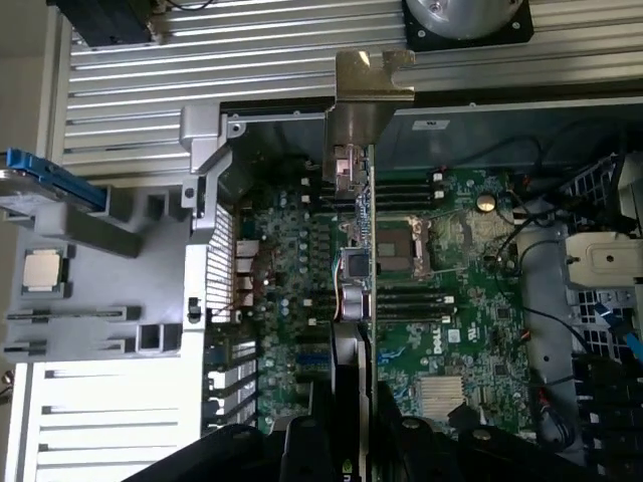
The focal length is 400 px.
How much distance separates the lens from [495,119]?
0.33m

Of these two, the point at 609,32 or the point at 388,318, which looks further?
the point at 609,32

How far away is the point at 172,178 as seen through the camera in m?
0.49

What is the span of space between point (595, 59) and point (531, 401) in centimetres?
42.1

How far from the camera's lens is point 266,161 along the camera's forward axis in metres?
0.42

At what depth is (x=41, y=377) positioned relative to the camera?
0.46 metres

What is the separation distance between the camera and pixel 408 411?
0.41 m

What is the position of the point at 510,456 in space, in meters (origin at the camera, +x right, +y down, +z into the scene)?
(0.044, 0.048, 0.090)

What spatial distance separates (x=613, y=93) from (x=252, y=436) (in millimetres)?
356

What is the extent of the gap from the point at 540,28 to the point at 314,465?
60.0cm

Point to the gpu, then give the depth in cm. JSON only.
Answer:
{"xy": [361, 291], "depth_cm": 14.2}

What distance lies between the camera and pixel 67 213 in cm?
33.7

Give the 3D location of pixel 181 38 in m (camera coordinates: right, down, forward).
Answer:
(-0.189, -0.281, 0.532)

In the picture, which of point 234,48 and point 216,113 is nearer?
point 216,113

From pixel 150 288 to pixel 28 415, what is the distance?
0.20 m

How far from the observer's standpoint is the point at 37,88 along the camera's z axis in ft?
4.87

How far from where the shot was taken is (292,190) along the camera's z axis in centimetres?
46.2
